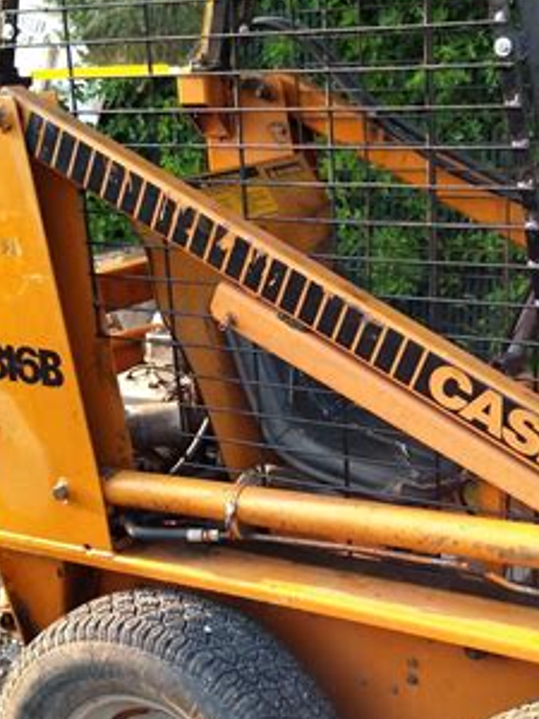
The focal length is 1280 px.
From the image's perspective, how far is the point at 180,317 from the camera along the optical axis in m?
2.79

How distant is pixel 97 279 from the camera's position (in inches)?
108

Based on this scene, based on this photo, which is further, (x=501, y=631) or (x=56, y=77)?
(x=56, y=77)

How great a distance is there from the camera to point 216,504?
2.56 metres

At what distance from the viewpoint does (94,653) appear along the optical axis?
2.61m

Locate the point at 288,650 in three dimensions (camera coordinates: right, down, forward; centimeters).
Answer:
(4, 60, 264)

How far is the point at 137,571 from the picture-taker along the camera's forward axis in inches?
107

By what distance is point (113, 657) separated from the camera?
102 inches

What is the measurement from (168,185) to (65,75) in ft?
1.52

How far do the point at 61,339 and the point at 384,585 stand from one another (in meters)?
0.83

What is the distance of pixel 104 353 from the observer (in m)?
2.74

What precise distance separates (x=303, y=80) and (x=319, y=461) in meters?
1.26

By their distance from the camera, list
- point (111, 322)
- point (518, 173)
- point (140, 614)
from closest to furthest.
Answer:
1. point (518, 173)
2. point (140, 614)
3. point (111, 322)

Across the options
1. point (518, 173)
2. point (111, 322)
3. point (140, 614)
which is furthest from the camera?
point (111, 322)

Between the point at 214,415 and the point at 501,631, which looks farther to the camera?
the point at 214,415

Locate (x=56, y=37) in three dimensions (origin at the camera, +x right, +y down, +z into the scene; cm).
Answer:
(-44, -67, 275)

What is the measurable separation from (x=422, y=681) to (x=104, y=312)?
3.33 ft

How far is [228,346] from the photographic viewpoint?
277 cm

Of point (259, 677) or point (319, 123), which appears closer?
point (259, 677)

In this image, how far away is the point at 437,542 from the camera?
230 centimetres

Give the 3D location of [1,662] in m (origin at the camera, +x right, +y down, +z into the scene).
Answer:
(-0.85, 0.96, 4.08)

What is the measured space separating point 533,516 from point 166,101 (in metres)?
1.70

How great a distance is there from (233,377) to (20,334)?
17.8 inches
